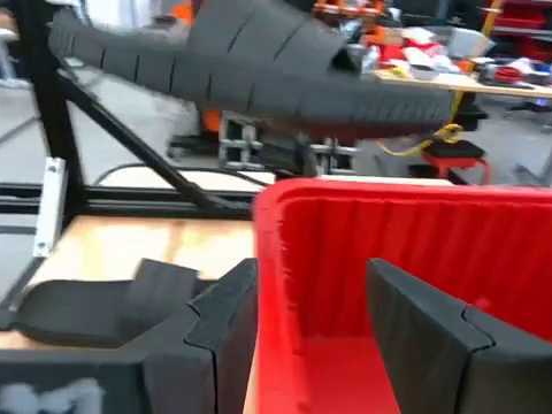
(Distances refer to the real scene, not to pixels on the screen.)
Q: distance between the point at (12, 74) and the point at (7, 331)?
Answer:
Approx. 418.8cm.
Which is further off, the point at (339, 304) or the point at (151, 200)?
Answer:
The point at (151, 200).
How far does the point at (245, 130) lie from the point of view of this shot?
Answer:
Approx. 226.2cm.
